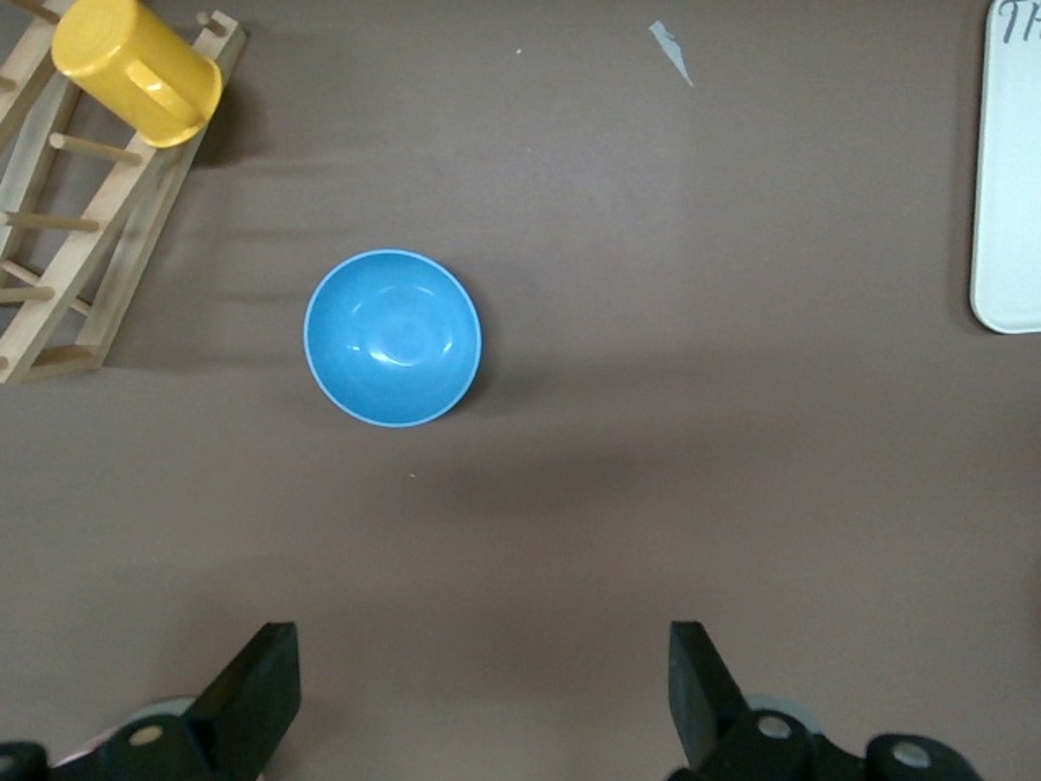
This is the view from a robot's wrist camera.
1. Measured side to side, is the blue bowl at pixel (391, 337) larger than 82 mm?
yes
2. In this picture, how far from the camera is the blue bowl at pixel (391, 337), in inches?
About 20.1 in from the camera.
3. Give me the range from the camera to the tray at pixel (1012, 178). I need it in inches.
Somewhere near 19.0 in.
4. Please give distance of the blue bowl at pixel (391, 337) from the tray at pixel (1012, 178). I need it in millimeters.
That's roughly 501 mm.
